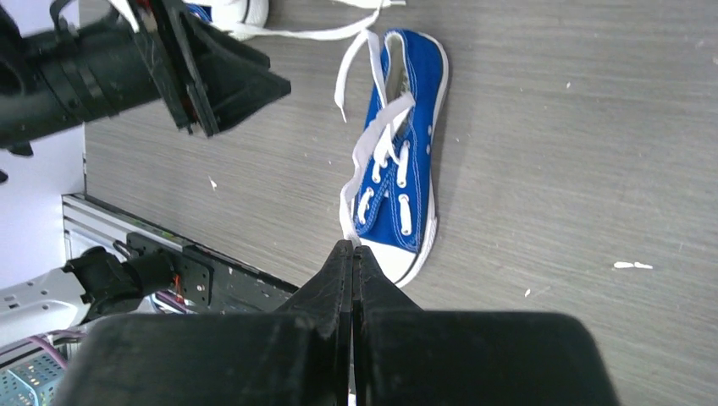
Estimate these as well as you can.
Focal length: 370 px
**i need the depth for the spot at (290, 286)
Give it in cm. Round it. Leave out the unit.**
50

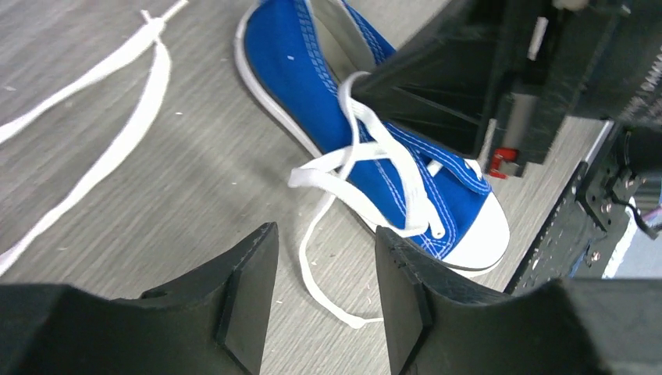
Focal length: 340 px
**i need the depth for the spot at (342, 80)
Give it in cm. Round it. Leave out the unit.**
21

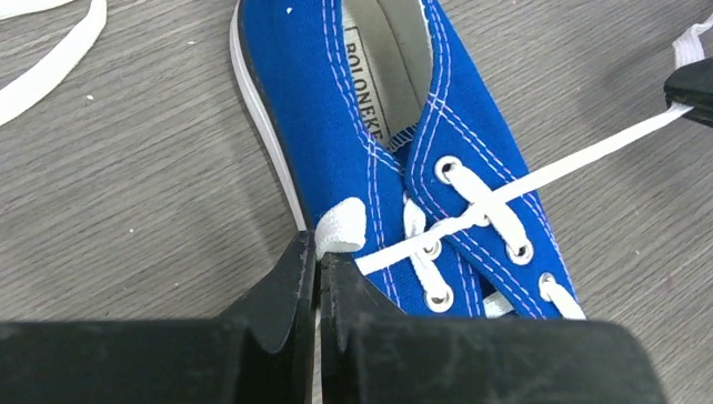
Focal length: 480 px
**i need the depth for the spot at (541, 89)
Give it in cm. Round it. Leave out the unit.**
24

